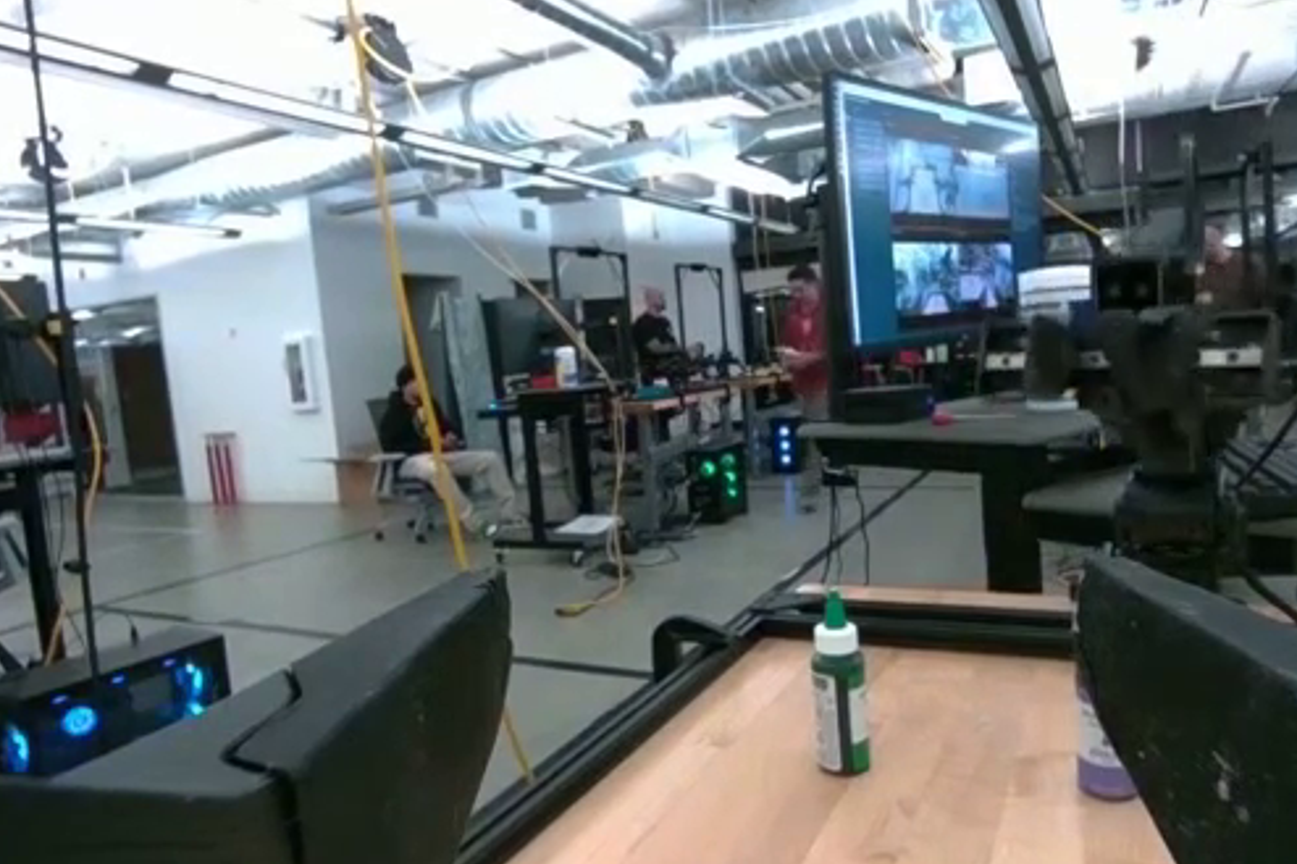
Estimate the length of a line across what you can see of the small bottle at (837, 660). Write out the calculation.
Real size ≈ 11.7 cm
Edges: (833, 592), (845, 772)
Apparent size = √((845 − 833)² + (772 − 592)²) = 180 px
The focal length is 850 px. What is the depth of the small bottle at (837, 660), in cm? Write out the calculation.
Distance from the camera = focal length × real size / apparent size = 850 × 11.7 / 180 = 55.2 cm
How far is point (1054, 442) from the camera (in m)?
1.081
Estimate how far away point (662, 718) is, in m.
0.663
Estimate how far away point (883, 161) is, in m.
1.272
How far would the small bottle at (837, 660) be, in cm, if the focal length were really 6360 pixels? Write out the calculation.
Distance from the camera = focal length × real size / apparent size = 6360 × 11.7 / 180 = 413.4 cm
